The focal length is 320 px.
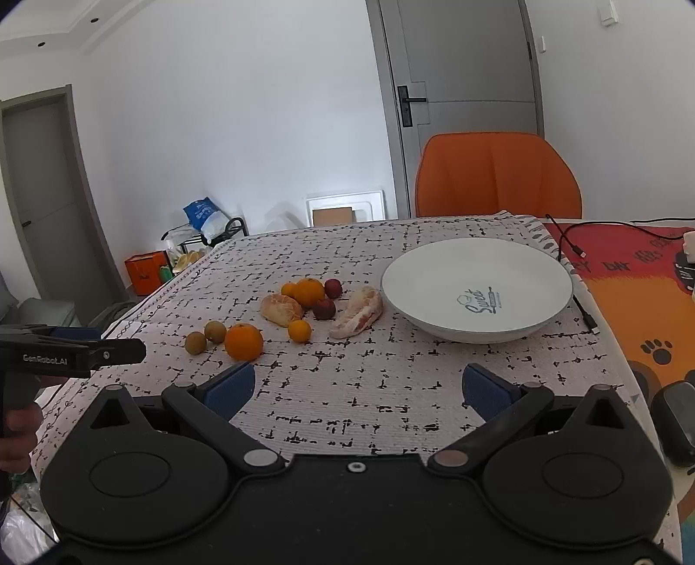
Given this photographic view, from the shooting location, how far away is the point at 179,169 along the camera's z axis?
195.3 centimetres

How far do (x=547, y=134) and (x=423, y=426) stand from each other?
1.79 m

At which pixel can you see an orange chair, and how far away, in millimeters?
(498, 176), 810 millimeters

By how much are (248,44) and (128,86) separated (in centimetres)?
110.3

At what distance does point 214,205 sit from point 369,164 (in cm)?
108.6

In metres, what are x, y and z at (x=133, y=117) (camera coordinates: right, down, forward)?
(-1.698, -1.287, 1.773)

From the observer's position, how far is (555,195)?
0.74 metres

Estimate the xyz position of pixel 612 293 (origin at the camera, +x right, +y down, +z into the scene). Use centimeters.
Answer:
(32.2, 0.8, 31.5)

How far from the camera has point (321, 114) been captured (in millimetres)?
1656

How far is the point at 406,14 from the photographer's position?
49.97 inches

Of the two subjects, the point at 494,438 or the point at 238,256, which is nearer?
the point at 494,438

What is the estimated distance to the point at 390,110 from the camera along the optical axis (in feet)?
5.14

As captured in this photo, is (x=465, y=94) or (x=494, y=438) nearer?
(x=494, y=438)

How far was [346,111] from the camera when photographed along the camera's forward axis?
1624mm

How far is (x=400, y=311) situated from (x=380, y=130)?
1.62m

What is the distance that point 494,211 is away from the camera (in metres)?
0.83

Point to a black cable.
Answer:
(578, 252)

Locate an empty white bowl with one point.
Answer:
(478, 287)

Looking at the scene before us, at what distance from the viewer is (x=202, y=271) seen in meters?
0.57

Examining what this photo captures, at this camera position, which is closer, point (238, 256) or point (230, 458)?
point (230, 458)
